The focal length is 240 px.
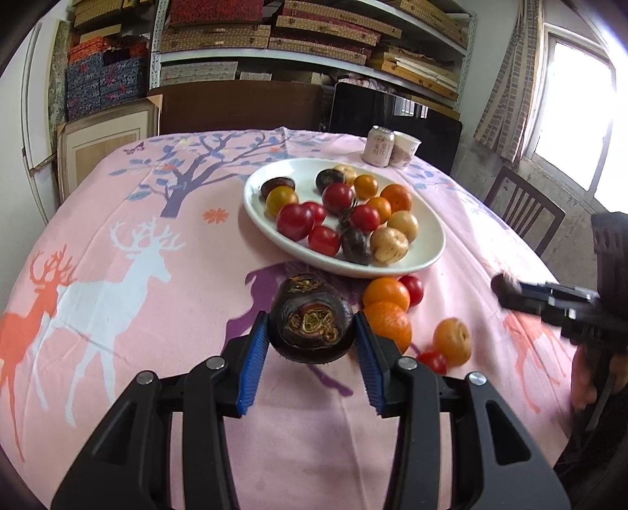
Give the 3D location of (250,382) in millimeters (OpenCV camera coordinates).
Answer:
(-22, 45, 78)

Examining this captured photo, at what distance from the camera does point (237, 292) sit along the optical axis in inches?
7.91

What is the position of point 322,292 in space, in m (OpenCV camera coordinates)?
(0.006, 0.017, 0.117)

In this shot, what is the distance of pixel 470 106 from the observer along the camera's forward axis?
3.944 ft

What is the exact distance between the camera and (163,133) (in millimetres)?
903

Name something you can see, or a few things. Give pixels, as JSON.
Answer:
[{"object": "glossy white oval plate", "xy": [428, 257]}]

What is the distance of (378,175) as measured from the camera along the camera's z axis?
378mm

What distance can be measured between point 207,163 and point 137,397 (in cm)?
42.0

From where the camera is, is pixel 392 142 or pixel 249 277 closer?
pixel 249 277

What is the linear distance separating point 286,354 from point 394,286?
12.0 centimetres

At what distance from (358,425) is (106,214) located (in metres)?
0.368

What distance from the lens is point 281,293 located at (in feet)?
0.388

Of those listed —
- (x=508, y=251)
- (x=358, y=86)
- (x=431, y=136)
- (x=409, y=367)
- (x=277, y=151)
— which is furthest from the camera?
(x=431, y=136)

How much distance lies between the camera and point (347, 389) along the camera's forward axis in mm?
152

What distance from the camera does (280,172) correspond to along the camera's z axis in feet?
1.103

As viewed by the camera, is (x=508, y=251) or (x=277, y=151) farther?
(x=277, y=151)

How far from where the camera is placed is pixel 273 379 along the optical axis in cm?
15.0

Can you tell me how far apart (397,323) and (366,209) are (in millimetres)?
125
